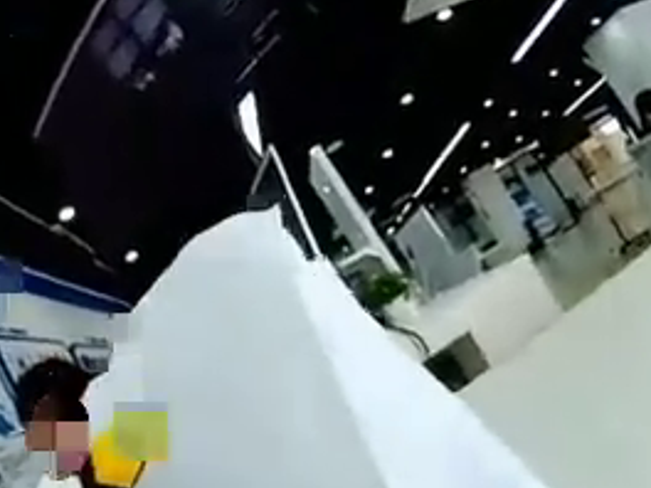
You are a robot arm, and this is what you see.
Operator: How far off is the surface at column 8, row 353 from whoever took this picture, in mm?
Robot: 2402 mm
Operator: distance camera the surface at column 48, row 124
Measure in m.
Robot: 0.940 m
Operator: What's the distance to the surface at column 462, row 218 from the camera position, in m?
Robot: 5.208 m
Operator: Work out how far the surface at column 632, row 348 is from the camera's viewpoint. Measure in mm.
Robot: 315 mm
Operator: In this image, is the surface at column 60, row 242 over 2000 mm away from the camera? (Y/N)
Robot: Y
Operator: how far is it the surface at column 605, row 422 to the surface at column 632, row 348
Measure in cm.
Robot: 10.2 cm
